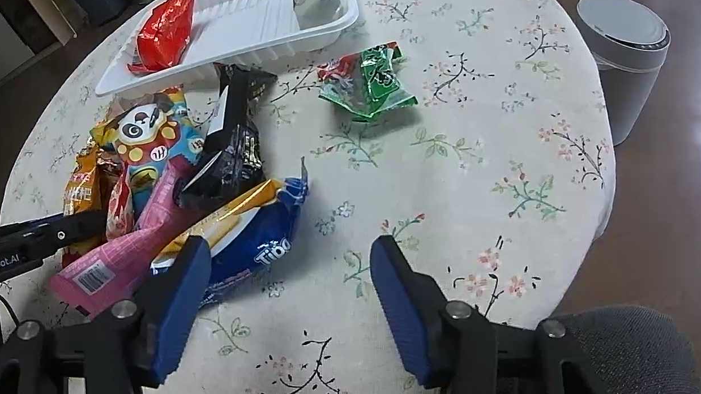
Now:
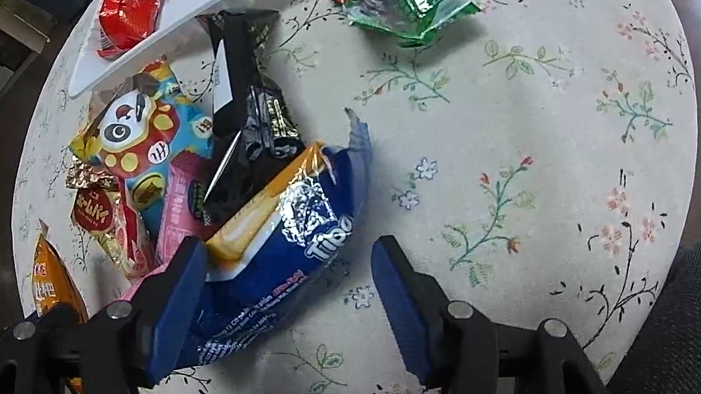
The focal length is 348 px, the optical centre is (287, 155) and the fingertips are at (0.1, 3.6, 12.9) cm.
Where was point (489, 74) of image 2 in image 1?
[412, 151]
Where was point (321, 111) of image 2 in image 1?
[285, 156]
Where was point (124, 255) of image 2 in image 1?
[111, 215]
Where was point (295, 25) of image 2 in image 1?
[285, 89]
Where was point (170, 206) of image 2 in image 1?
[159, 190]
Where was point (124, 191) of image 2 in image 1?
[126, 174]
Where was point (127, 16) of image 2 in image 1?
[160, 44]
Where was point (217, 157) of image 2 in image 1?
[200, 165]
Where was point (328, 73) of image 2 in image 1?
[298, 129]
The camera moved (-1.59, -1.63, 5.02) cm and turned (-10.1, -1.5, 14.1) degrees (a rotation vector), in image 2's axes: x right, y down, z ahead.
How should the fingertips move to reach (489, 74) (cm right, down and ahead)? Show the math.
Same point in image 1: (412, 151)
Lens distortion: too large to triangulate
Depth ≈ 11.9 cm
Right of the camera ≈ 8.0 cm
Down from the camera ≈ -3.2 cm
From the fingertips = (right, down, depth) − fingertips = (8.0, -3.2, 11.9) − (0.1, 3.6, 12.9) = (7.9, -6.8, -1.0) cm
Between the fingers? no
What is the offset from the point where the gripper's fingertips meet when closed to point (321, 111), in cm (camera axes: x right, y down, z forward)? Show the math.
Same point in image 1: (285, 156)
Lens distortion: small
Without the rotation = (285, 156) rotated by (10.1, 1.5, -14.1) degrees = (287, 94)
Parallax in x = 287 − 321 = -34 px
Pixels from centre = 287 − 287 = 0 px
Depth = (focal length × move right − pixels from centre × move ahead) ÷ parallax = (348 × (-1.59) − 0 × 5.02) ÷ (-34) = (-553.32 − 0) ÷ (-34) = -553.32 ÷ (-34) = 16.3 cm
Right of the camera = (x − centre x) × depth ÷ focal length = (321 − 287) × 16.3 ÷ 348 = 1.6 cm
Down from the camera = (y − centre y) × depth ÷ focal length = (111 − 155) × 16.3 ÷ 348 = -2.1 cm
From the fingertips = (right, down, depth) − fingertips = (1.6, -2.1, 16.3) − (0.1, 3.6, 12.9) = (1.5, -5.7, 3.4) cm
Between the fingers? no
